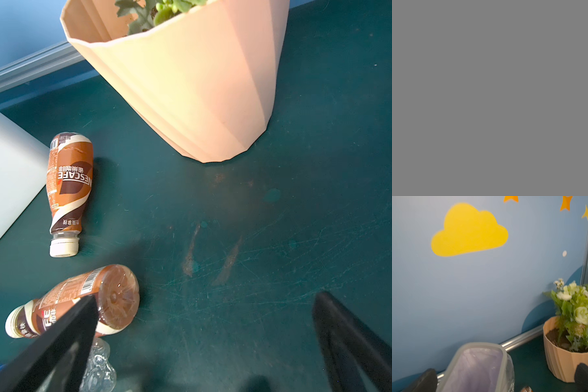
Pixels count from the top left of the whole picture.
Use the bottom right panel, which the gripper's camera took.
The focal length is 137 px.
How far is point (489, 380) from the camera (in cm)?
40.9
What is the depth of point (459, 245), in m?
0.404
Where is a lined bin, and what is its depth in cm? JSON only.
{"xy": [477, 370], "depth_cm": 39.4}
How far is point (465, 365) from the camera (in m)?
0.371
